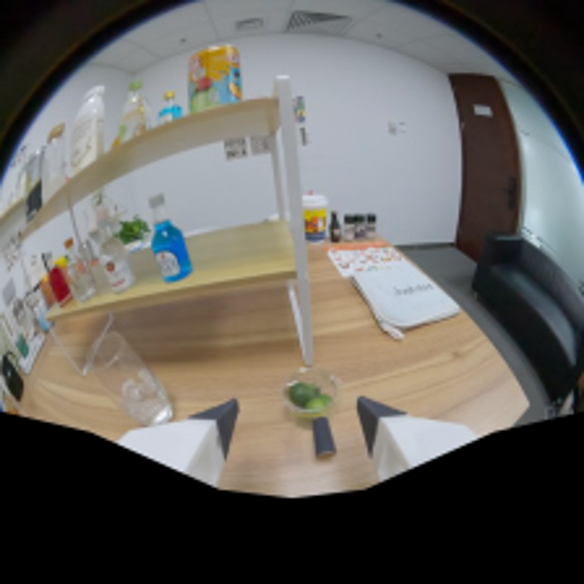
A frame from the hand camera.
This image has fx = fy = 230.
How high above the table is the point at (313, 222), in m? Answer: Its height is 0.073 m.
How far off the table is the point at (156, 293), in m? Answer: It's 0.158 m up.
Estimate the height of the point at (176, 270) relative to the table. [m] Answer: Its height is 0.173 m.
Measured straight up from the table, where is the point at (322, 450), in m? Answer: It's 0.049 m up.
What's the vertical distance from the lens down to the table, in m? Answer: It's 0.269 m up.
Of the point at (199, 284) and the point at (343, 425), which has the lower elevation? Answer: The point at (343, 425) is lower.
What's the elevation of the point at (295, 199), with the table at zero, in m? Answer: Its height is 0.230 m.
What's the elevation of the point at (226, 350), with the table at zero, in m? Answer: It's 0.000 m up.
